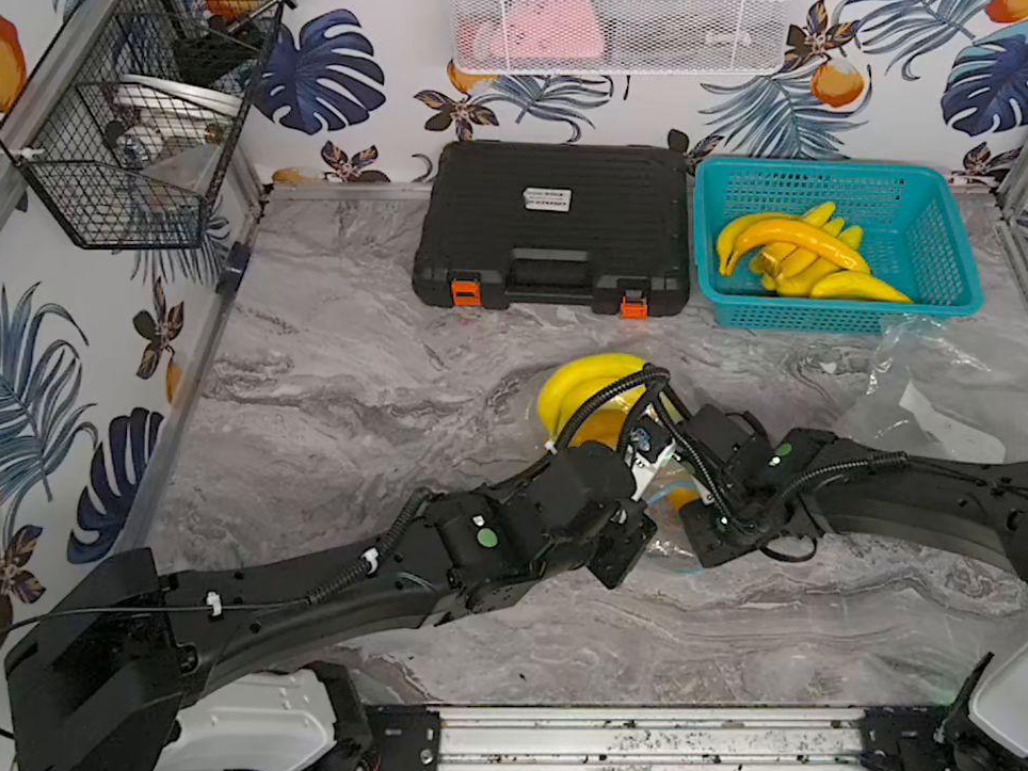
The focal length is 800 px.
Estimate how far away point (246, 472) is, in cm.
95.4
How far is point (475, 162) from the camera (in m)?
1.203
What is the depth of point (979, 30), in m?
1.060
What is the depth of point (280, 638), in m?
0.471
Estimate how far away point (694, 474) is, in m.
0.728
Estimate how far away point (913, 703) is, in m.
0.795
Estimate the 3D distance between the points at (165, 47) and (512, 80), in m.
0.437
